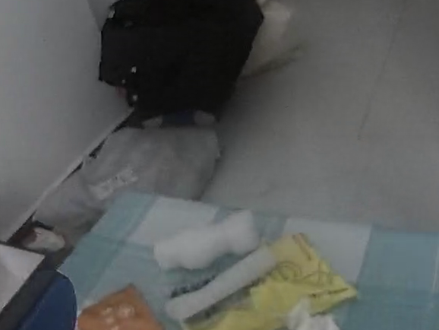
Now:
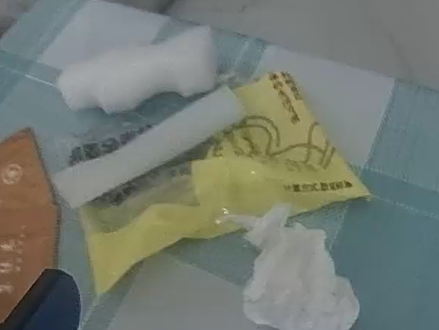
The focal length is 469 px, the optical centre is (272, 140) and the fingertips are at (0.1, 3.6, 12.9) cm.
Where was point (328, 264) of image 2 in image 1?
out of view
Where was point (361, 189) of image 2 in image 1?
[353, 291]
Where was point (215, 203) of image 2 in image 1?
[267, 309]
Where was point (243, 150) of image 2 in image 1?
[280, 279]
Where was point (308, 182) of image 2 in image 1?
[321, 291]
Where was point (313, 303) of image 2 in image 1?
out of view
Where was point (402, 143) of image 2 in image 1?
[378, 263]
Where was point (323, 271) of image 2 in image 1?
out of view
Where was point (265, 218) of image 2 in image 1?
[296, 307]
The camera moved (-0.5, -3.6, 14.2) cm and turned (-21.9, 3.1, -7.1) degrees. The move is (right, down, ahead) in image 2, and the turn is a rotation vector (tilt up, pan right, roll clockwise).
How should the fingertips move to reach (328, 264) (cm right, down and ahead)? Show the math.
In image 1: out of view, so can't triangulate
Depth ≈ 17.0 cm
Right of the camera = (x - centre x) * depth / focal length = (328 - 272) * 17.0 / 469 = 2.0 cm
Down from the camera = (y - centre y) * depth / focal length = (264 - 140) * 17.0 / 469 = 4.5 cm
Offset = (right, down, depth) - fingertips = (2.0, 4.5, 17.0) - (0.1, 3.6, 12.9) = (1.9, 0.9, 4.1) cm
Between the fingers? no
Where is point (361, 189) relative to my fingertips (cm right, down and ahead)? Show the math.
In image 1: (353, 291)
Lens distortion: too large to triangulate
Depth ≈ 19.8 cm
Right of the camera = (x - centre x) * depth / focal length = (361 - 272) * 19.8 / 469 = 3.8 cm
Down from the camera = (y - centre y) * depth / focal length = (189 - 140) * 19.8 / 469 = 2.1 cm
Offset = (right, down, depth) - fingertips = (3.8, 2.1, 19.8) - (0.1, 3.6, 12.9) = (3.7, -1.5, 6.9) cm
Between the fingers? no
